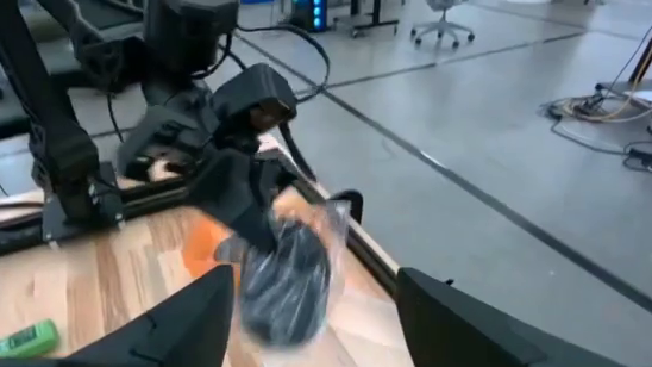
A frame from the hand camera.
Euclidean distance to the wrapped tin at (x=284, y=284) from fingertips (inches): 7.3
